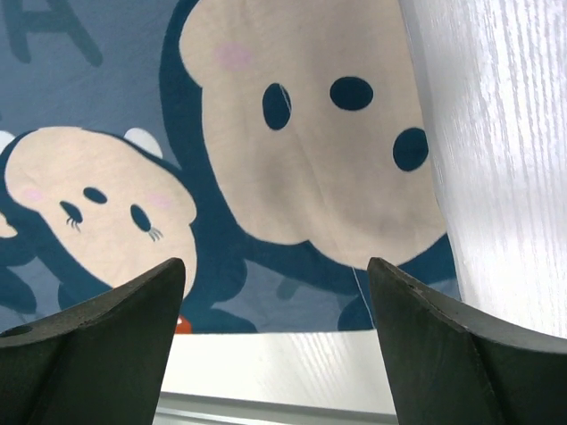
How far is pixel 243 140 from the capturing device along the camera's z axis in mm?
159

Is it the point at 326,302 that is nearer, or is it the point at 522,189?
the point at 522,189

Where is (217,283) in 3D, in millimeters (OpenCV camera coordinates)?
(-41, 45, 219)

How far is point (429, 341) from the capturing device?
0.089 m

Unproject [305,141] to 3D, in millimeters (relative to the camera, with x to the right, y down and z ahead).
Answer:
(10, -30, 150)

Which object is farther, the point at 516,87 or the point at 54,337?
the point at 516,87

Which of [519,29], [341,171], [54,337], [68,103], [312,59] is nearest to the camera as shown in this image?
[54,337]

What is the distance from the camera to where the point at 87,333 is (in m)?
0.075

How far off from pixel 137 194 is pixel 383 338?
0.151m

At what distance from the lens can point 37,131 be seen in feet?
0.641

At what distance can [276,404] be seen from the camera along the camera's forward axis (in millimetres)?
295

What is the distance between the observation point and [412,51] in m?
0.120

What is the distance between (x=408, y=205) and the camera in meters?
0.151

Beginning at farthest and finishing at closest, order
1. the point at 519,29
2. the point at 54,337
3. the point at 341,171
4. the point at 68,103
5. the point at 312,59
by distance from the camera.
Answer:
the point at 68,103 > the point at 341,171 > the point at 312,59 > the point at 519,29 > the point at 54,337

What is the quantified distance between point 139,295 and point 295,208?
0.288ft

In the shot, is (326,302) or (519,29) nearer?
(519,29)

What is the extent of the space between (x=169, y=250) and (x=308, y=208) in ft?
0.326

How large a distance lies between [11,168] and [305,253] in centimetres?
19.4

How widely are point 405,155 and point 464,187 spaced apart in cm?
2.7

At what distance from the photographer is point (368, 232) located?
165mm

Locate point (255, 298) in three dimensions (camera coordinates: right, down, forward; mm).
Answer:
(-17, 53, 216)

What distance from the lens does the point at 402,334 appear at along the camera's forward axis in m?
0.108

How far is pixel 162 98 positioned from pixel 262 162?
5.4 cm
